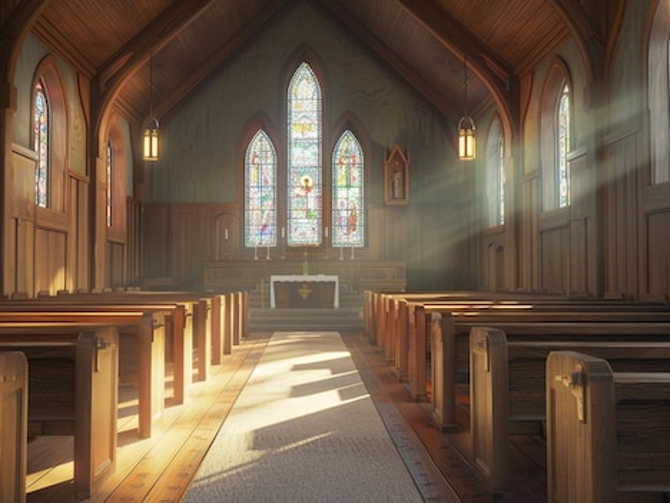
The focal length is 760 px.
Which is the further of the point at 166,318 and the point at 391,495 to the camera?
the point at 166,318

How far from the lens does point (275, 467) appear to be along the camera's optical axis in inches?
145

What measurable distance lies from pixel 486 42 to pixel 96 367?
10.9 meters

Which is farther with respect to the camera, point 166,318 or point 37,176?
point 37,176

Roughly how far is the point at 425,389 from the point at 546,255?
21.9ft

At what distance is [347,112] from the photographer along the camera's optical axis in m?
16.5

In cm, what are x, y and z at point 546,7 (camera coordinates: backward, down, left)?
(-1056, -336, -291)

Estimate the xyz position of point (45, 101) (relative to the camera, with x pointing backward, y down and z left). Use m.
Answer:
(-11.13, -2.25, 4.33)

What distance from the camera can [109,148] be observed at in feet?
48.4

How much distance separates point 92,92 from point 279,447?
10.1 metres

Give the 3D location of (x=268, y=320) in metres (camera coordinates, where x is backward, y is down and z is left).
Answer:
(-12.74, 1.16, 1.13)

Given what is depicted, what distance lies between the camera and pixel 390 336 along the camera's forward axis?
809 cm

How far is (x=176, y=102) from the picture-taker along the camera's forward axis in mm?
16081

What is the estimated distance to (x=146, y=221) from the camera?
16334mm

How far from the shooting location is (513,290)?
12872mm

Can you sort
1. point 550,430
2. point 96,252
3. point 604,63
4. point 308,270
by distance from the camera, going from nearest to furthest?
1. point 550,430
2. point 604,63
3. point 96,252
4. point 308,270

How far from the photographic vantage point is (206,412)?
5.20 metres

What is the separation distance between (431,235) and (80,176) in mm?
7626

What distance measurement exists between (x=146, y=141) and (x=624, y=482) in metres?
10.4

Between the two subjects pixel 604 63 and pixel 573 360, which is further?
pixel 604 63

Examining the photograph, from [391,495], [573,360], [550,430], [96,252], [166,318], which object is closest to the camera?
[573,360]

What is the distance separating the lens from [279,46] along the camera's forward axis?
16.4 meters

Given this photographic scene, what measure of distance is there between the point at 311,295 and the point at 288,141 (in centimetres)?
419
